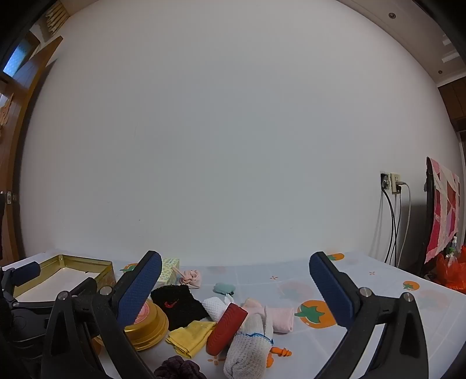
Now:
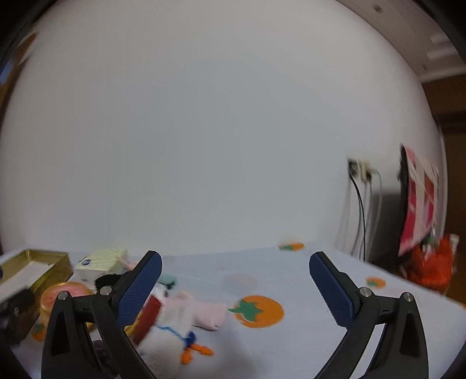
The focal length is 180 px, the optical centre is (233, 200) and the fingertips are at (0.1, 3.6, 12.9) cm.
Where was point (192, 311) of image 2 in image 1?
[271, 317]
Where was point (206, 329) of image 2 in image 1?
[280, 332]
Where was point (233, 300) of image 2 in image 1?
[296, 305]
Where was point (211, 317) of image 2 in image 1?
[286, 321]
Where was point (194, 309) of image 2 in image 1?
[271, 315]
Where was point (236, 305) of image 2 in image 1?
[298, 310]
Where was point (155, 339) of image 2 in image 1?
[245, 345]
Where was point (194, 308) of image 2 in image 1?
[271, 315]
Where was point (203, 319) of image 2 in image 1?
[278, 324]
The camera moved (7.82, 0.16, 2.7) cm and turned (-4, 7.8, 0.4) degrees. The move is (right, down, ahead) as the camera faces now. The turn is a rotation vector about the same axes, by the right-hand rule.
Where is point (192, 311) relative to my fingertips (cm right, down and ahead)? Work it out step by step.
Same point in image 1: (271, 317)
Lens distortion: too large to triangulate
Depth by eye ≈ 23.2 cm
Right of the camera ≈ -6.2 cm
Down from the camera ≈ 16.9 cm
Offset = (right, down, depth) − fingertips = (-6.2, 16.9, 23.2) − (0.1, 3.6, 12.9) = (-6.3, 13.3, 10.3) cm
Between the fingers? no
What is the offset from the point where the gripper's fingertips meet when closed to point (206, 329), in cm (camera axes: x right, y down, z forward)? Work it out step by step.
Same point in image 1: (280, 332)
Lens distortion: too large to triangulate
Depth by eye ≈ 20.7 cm
Right of the camera ≈ -3.9 cm
Down from the camera ≈ 18.3 cm
Offset = (right, down, depth) − fingertips = (-3.9, 18.3, 20.7) − (0.1, 3.6, 12.9) = (-4.0, 14.7, 7.8) cm
Between the fingers? no
